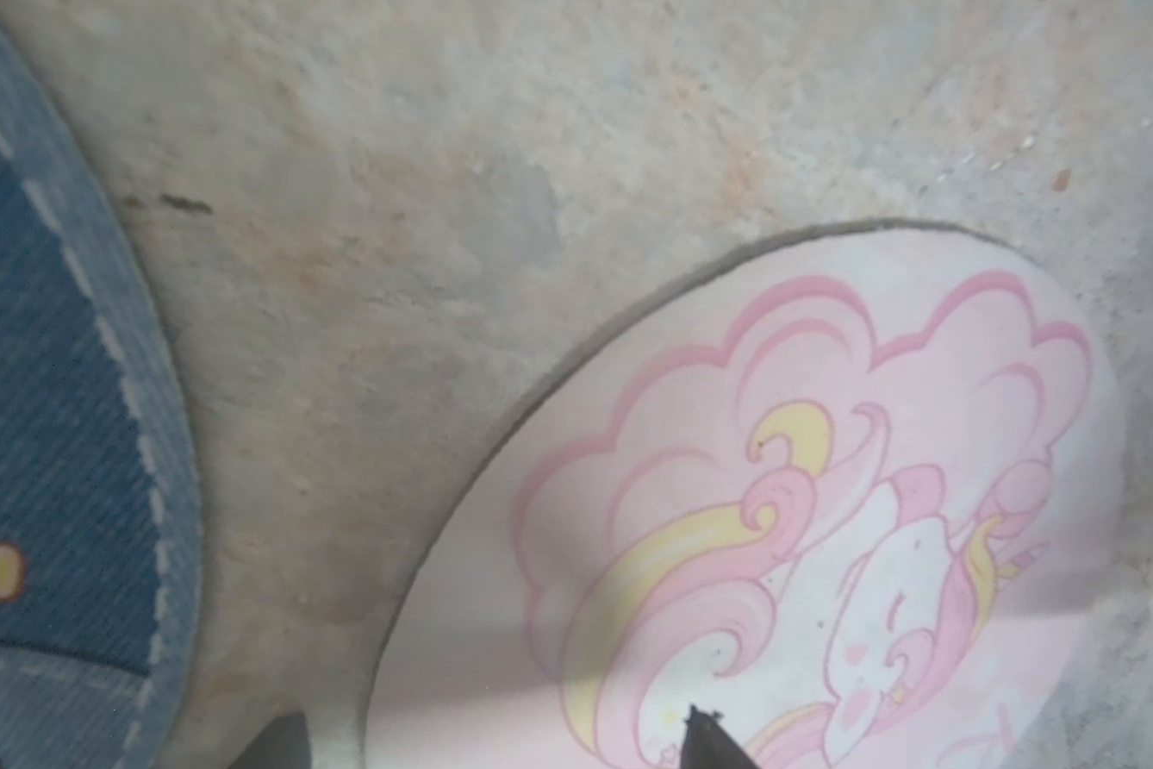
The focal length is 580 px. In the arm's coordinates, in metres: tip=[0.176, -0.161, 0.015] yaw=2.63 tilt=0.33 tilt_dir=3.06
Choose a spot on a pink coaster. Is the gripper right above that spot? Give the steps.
Pink coaster: at (793, 520)
Spot straight below the gripper: (493, 691)
Offset right in the picture ≈ 0.058 m
Offset up in the picture ≈ 0.022 m
Picture right, in the arm's axes = (cos(yaw), sin(yaw)) = (cos(2.63), sin(2.63)) = (-0.872, 0.490)
Picture up, in the arm's axes = (-sin(yaw), cos(yaw)) = (-0.490, -0.872)
Move = offset right × picture right + offset up × picture up = 0.058 × (-0.872, 0.490) + 0.022 × (-0.490, -0.872) = (-0.061, 0.009) m
New position = tip + move = (0.176, -0.161) + (-0.061, 0.009) = (0.115, -0.152) m
Length of the move = √((-0.061)² + 0.009²) = 0.062 m
Lined up (within 0.02 m)? 0.062 ≥ 0.02, so no
